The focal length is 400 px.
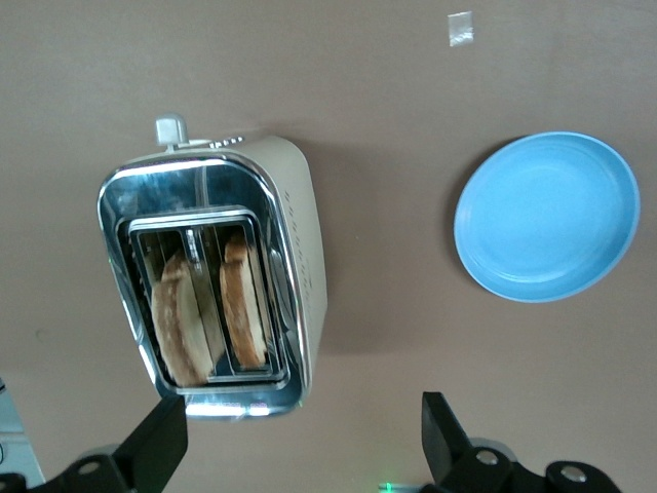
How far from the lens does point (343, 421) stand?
59.5cm

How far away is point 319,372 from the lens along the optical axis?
56.7 centimetres

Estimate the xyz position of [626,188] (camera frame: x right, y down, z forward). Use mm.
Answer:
(321, -68, 429)

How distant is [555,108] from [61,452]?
88.7cm

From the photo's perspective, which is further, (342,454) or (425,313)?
(342,454)

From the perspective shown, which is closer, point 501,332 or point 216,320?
point 216,320

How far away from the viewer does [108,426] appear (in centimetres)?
63.5

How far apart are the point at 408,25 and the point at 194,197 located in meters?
0.287

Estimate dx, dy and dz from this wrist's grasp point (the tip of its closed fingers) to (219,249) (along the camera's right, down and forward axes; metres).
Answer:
(-0.081, -0.064, 0.158)

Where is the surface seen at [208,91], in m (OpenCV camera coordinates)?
(-0.138, -0.179, 0.445)

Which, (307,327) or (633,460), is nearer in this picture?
(307,327)

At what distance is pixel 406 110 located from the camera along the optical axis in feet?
1.432

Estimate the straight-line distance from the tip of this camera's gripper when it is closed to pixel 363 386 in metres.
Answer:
0.430

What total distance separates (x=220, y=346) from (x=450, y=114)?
13.29 inches

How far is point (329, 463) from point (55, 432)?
1.481 ft

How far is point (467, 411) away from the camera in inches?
22.45

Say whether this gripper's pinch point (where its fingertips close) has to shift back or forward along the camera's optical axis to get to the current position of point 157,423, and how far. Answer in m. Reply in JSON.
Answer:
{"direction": "back", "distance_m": 0.037}

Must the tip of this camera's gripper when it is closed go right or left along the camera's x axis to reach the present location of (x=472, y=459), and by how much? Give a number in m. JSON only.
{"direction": "right", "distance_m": 0.047}

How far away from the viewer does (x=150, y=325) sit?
341 millimetres

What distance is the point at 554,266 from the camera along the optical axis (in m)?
0.476

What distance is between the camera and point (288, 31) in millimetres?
418

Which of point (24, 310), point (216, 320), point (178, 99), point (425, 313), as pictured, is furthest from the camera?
point (24, 310)

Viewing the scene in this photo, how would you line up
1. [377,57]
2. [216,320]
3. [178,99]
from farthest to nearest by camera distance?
1. [178,99]
2. [377,57]
3. [216,320]

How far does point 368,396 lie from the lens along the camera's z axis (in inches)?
22.65

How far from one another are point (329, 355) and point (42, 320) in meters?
0.418

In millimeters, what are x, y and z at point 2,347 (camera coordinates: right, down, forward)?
(-496, 145, 594)

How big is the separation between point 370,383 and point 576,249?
0.319 metres
